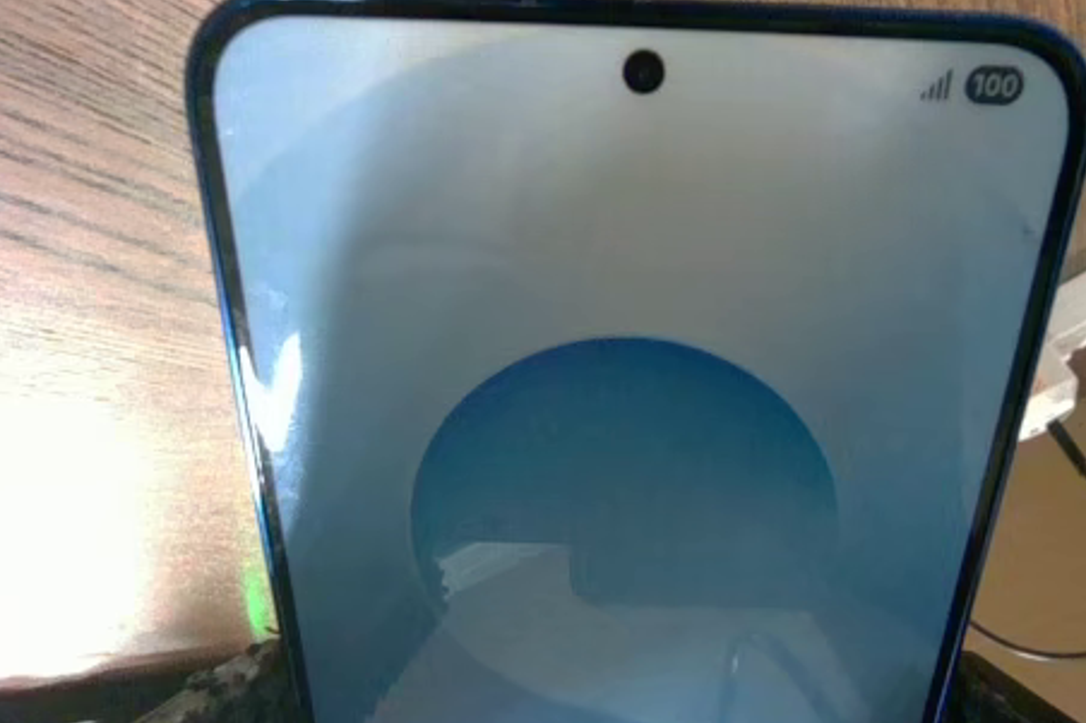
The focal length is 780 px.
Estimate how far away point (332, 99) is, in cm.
6.5
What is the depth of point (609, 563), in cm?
8.5
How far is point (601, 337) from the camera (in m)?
0.074
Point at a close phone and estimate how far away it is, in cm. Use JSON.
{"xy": [642, 236], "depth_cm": 7.0}
